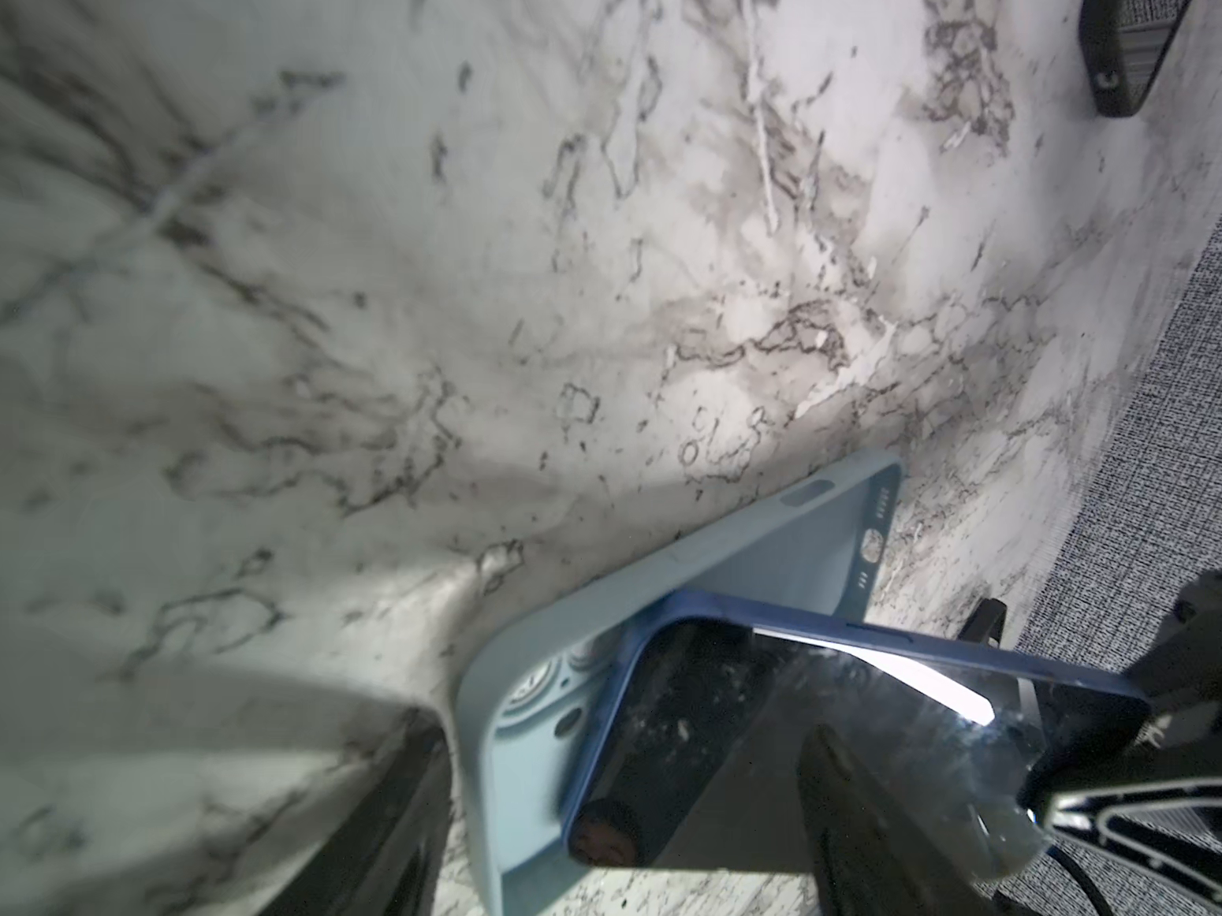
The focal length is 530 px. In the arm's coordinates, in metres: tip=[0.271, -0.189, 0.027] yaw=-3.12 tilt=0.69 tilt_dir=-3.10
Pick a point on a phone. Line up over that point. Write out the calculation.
Phone: pixel (959, 720)
Where the gripper would land: (561, 697)
Gap right in the image ≈ 0.086 m
Gap up in the image ≈ -0.028 m
Image right, in the arm's axes = (cos(yaw), sin(yaw)) = (cos(-3.12), sin(-3.12)) = (-1.000, -0.022)
Image up, in the arm's axes = (-sin(yaw), cos(yaw)) = (0.022, -1.000)
Move = gap right × image right + gap up × image up = 0.086 × (-1.000, -0.022) + (-0.028) × (0.022, -1.000) = (-0.087, 0.026) m
Goal = tip + move = (0.271, -0.189) + (-0.087, 0.026) = (0.184, -0.163) m
Distance to move = √((-0.087)² + 0.026²) = 0.091 m
Lined up to begin with (within 0.02 m)? 0.091 ≥ 0.02, so no
